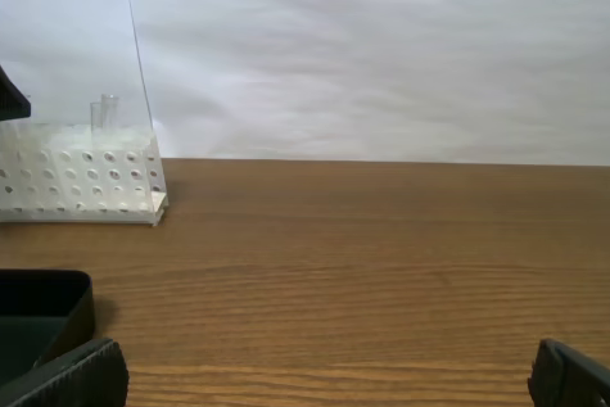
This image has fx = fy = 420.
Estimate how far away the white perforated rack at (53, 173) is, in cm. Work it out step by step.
Physical size ≈ 10.1 cm
Edge pixels: (61, 222), (62, 127)
Size in the image = √((62 - 61)² + (222 - 127)²) = 95 px
Distance from the camera = focal length × physical size / size in the image = 420 × 10.1 / 95 = 44.7 cm
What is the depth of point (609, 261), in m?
0.441
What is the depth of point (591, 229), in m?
0.497
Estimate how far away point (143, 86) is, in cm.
56.6
